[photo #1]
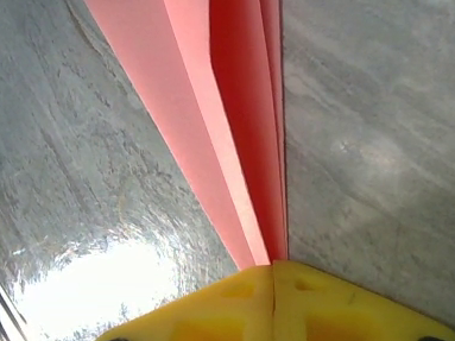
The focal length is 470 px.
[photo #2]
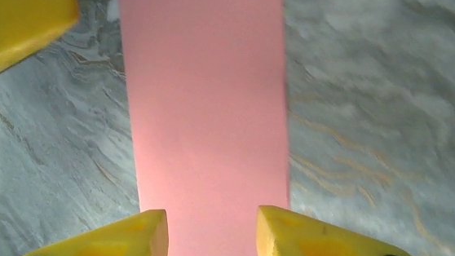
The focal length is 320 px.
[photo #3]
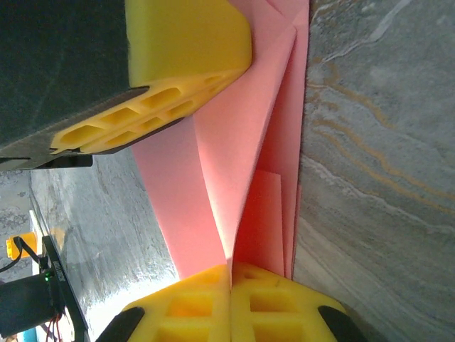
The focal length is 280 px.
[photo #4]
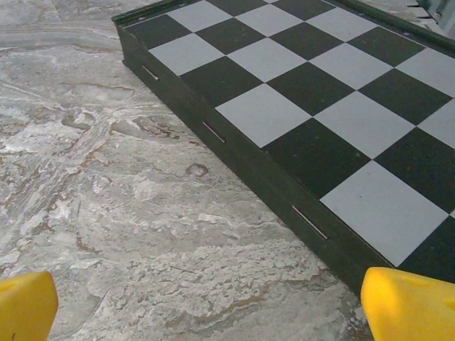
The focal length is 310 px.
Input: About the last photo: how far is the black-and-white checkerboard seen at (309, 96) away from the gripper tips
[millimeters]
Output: 138 millimetres
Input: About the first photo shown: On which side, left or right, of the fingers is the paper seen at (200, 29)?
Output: Left
